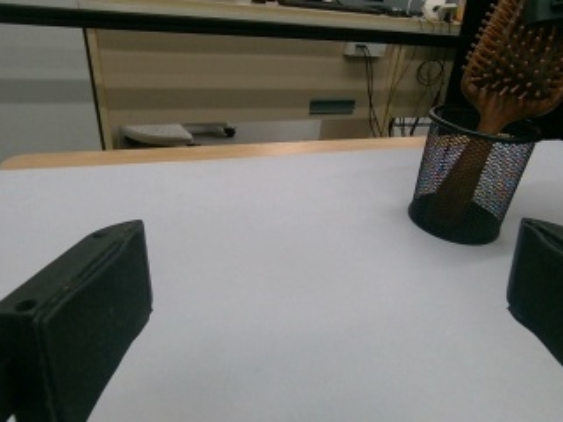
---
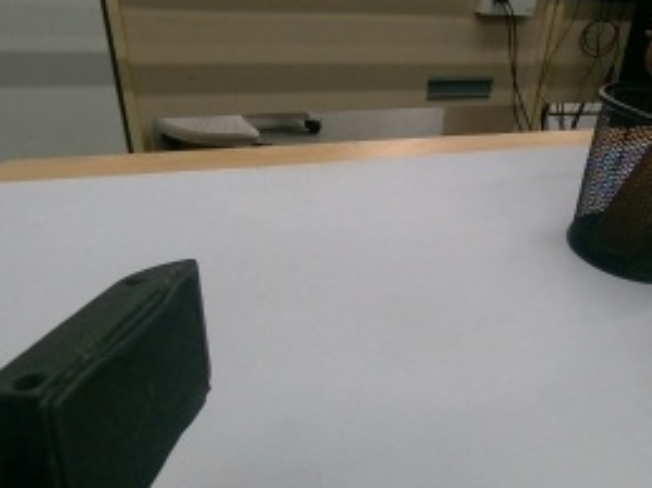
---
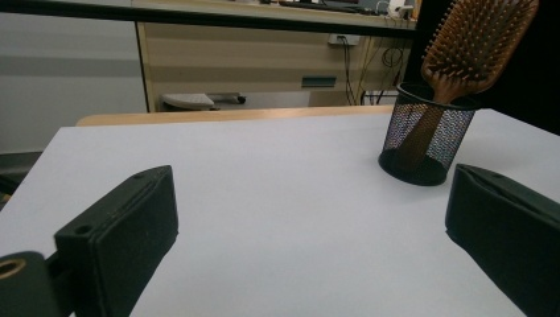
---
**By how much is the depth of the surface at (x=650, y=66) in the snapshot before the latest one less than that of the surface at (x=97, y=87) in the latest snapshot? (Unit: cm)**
90.5

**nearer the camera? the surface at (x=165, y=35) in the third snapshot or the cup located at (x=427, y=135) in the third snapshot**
cup located at (x=427, y=135) in the third snapshot

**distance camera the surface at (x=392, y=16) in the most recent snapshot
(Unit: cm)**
164.6

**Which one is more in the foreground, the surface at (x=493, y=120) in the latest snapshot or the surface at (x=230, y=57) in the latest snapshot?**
surface at (x=493, y=120) in the latest snapshot

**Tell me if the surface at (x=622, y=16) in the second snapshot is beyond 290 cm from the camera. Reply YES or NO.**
NO

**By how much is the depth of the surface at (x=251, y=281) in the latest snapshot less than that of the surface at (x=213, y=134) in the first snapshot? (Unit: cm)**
197.3

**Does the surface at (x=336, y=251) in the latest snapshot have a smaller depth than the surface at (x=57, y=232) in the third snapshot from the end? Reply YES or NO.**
YES

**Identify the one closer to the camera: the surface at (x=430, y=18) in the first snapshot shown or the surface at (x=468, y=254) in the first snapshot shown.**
surface at (x=468, y=254) in the first snapshot shown

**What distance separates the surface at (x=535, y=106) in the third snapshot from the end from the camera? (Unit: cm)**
30.9

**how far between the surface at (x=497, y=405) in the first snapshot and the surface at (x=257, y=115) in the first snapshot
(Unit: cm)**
145.6

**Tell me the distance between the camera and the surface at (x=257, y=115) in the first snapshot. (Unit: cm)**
154.9

